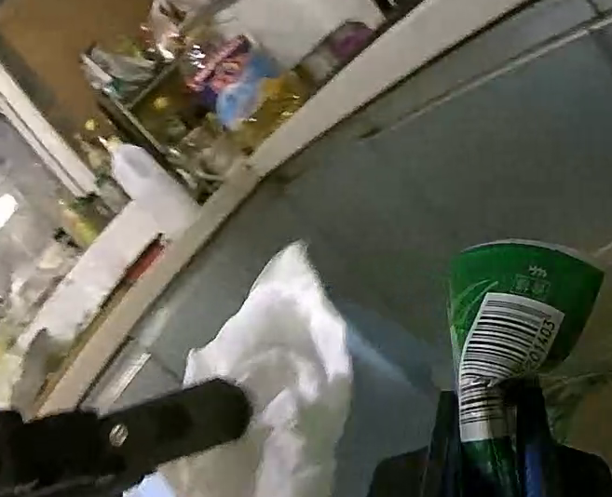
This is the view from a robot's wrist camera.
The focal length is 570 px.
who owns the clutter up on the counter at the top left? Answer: i can't tell who owns it from this photo.
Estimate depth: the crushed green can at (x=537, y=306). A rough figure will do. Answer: 105 mm
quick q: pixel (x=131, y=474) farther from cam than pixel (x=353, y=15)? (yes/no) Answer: no
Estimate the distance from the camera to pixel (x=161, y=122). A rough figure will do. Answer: 1387 mm
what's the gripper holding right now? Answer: a crushed green item with a barcode
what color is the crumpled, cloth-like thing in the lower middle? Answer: it's white.
